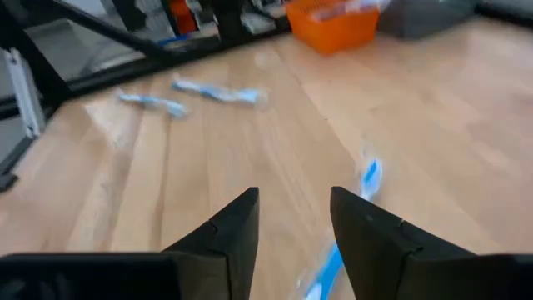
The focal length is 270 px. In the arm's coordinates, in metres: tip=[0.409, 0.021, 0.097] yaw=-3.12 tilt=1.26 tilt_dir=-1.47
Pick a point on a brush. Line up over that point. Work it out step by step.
Brush: at (331, 265)
Spot straight below the gripper: (322, 298)
Offset right in the picture ~ 0.009 m
Offset up in the picture ~ 0.020 m
Picture right, in the arm's axes = (cos(yaw), sin(yaw)) = (cos(-3.12), sin(-3.12)) = (-1.000, -0.022)
Picture up, in the arm's axes = (-sin(yaw), cos(yaw)) = (0.022, -1.000)
Move = offset right * picture right + offset up * picture up = 0.009 * (-1.000, -0.022) + 0.020 * (0.022, -1.000) = (-0.009, -0.020) m
Goal = tip + move = (0.409, 0.021) + (-0.009, -0.020) = (0.400, 0.001) m
Distance to move = sqrt((-0.009)**2 + (-0.020)**2) = 0.022 m
Lined up to begin with (within 0.02 m)? 0.022 >= 0.02, so no
